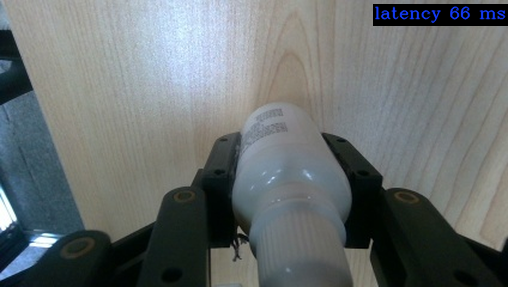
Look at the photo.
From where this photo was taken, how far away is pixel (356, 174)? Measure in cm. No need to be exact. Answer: 8 centimetres.
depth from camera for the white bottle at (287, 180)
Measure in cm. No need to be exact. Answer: 7 centimetres.
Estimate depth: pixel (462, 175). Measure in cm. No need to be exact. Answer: 13 centimetres.
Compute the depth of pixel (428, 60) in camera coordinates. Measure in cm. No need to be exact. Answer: 11 centimetres.
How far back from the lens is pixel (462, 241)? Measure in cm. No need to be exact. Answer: 6 centimetres.
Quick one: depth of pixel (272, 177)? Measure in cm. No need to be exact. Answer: 7 centimetres.
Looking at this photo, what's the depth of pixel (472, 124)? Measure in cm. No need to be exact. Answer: 12 centimetres.
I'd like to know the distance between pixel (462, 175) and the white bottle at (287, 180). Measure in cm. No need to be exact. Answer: 12 centimetres.
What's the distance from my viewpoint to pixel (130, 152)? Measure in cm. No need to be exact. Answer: 14 centimetres.
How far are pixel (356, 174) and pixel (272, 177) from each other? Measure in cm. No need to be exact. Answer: 3 centimetres.
